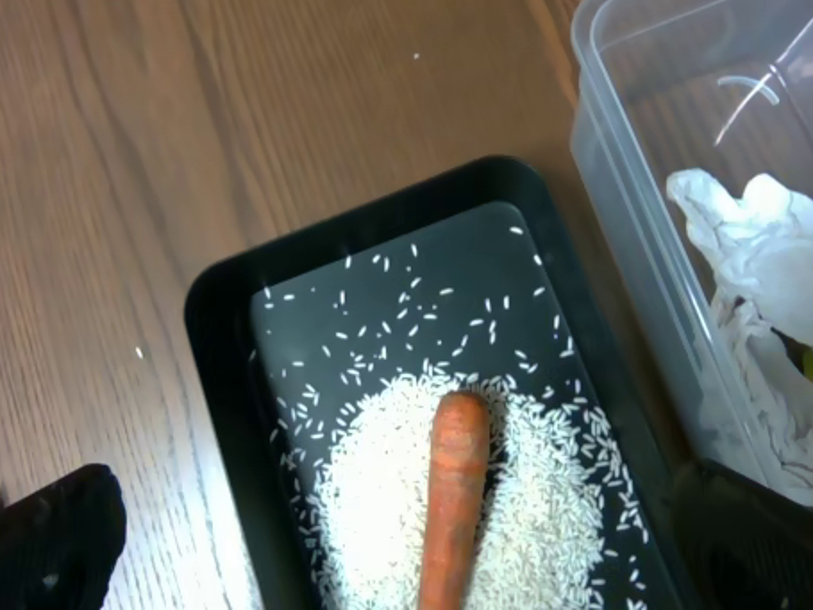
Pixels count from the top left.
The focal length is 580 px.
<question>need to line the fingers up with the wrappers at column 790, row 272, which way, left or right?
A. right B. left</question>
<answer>A</answer>
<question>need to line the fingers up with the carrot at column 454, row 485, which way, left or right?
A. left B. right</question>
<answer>B</answer>
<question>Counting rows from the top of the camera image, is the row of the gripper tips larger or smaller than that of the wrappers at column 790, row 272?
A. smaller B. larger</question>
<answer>B</answer>
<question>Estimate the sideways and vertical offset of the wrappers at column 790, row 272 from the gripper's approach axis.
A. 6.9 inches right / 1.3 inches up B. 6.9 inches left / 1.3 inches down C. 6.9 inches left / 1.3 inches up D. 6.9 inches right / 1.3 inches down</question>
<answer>D</answer>
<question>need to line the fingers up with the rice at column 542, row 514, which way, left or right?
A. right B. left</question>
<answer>A</answer>
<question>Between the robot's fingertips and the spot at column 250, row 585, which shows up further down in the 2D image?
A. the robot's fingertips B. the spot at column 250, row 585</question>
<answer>B</answer>
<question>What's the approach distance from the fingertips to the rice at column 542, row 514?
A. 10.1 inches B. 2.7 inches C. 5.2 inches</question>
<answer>C</answer>
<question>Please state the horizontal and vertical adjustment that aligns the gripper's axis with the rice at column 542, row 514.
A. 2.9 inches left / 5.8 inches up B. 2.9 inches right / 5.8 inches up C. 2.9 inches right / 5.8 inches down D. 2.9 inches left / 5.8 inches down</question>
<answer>C</answer>
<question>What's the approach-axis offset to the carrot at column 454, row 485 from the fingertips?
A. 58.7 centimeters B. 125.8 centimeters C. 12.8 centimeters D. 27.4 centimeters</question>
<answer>C</answer>
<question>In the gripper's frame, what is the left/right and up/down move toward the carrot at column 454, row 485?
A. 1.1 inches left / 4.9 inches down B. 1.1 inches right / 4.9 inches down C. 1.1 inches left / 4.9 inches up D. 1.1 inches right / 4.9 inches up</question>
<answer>B</answer>
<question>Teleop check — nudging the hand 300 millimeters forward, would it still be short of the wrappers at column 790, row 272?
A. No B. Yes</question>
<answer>A</answer>
